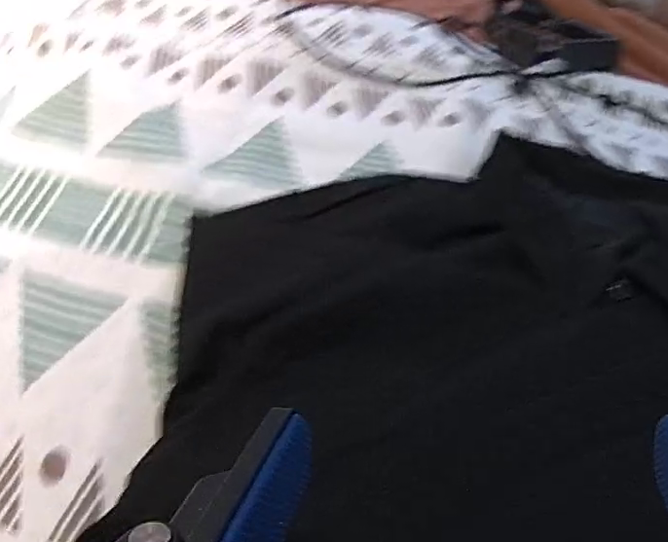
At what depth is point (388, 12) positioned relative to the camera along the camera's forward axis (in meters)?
0.571

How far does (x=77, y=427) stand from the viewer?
0.867 ft

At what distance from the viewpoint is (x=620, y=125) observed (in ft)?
1.608

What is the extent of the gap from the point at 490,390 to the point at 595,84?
382 mm

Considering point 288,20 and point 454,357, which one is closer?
point 454,357

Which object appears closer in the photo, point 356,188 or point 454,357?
point 454,357

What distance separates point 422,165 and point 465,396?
0.195 meters

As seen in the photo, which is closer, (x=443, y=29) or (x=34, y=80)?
(x=34, y=80)

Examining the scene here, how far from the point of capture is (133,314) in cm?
31.3

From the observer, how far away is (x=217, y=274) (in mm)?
310

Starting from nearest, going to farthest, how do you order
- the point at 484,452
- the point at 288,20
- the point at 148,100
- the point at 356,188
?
the point at 484,452, the point at 356,188, the point at 148,100, the point at 288,20

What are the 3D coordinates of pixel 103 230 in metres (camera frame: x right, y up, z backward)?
(-0.143, 0.024, -0.349)

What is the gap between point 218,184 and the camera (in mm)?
384

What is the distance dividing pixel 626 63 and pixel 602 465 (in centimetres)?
49.3

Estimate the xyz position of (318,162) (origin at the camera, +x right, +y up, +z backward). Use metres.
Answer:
(-0.012, 0.074, -0.411)

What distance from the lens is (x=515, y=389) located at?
0.926ft

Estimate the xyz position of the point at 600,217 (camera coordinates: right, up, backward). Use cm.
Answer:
(18.4, 3.8, -38.6)

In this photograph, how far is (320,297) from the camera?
0.977ft

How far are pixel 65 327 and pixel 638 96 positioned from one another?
53.1cm

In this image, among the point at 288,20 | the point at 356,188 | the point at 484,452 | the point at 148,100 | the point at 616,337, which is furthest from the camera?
the point at 288,20

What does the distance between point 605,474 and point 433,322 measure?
116 mm

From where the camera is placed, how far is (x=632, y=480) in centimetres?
25.4

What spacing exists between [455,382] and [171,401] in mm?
133
